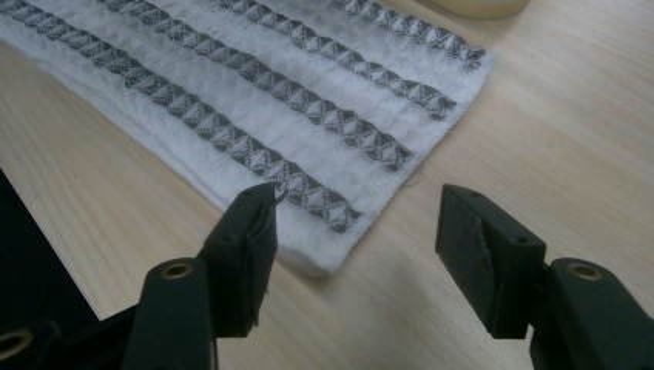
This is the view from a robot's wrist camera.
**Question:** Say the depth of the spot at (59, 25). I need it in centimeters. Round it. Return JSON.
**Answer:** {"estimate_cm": 19}

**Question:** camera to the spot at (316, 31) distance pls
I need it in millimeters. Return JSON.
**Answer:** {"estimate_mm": 185}

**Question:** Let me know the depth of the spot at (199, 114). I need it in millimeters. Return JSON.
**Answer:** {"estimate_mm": 158}

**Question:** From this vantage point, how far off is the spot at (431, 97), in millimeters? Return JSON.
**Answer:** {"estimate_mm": 162}

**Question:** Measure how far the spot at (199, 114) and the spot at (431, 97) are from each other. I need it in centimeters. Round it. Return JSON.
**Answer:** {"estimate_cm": 11}

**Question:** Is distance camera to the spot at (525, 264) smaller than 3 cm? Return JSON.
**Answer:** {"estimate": false}

